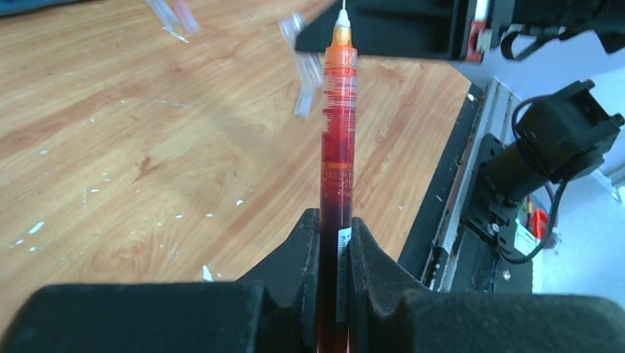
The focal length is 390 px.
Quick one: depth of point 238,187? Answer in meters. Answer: 0.309 m
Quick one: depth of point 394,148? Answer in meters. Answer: 0.432 m
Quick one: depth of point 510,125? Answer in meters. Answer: 0.612 m
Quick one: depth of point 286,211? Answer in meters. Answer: 0.316 m
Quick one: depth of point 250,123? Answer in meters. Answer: 0.353 m
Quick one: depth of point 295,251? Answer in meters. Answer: 0.101 m
